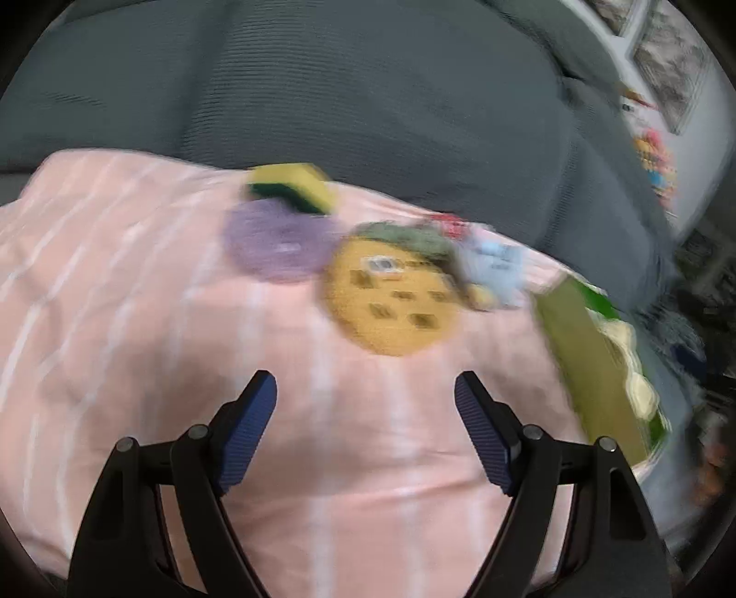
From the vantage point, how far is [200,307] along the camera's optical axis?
0.618ft

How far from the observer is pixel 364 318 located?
211 mm

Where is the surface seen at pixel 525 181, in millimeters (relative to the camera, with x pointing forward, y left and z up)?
(412, -280, 212)

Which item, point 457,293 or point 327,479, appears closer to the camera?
point 327,479

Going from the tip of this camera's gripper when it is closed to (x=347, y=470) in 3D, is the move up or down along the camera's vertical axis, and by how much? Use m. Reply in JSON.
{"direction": "down", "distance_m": 0.068}

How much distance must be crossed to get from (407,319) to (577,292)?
23.6 cm

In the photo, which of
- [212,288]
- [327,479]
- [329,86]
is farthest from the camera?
[329,86]

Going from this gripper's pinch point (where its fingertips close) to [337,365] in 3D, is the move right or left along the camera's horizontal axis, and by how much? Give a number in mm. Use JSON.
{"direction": "left", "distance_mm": 22}

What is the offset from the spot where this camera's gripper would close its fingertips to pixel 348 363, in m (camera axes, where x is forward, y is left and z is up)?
(0.074, 0.014, -0.011)

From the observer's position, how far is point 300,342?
7.98 inches

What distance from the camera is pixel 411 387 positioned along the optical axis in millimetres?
207

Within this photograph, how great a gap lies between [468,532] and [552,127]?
60.6cm

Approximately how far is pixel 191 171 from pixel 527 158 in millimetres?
531

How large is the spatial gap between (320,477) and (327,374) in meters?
0.07

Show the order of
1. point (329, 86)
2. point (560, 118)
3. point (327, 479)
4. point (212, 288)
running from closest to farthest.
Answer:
point (327, 479), point (212, 288), point (329, 86), point (560, 118)

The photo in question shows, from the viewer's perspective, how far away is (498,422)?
3.10 inches

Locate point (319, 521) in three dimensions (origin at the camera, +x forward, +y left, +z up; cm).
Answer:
(12.0, 2.7, -12.2)

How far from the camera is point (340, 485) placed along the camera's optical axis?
0.459ft

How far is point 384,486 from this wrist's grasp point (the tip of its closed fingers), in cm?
8.2

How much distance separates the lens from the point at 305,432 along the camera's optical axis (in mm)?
158

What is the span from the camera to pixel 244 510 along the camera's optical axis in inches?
4.34

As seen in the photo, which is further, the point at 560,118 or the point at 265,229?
the point at 560,118

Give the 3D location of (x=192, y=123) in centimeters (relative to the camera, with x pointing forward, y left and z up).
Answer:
(27.7, 24.3, 24.6)

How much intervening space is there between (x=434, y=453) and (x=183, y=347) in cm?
18.9

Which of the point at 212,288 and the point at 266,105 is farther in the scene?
the point at 266,105

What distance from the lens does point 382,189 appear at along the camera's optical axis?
0.38m

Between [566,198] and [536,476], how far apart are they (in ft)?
2.12
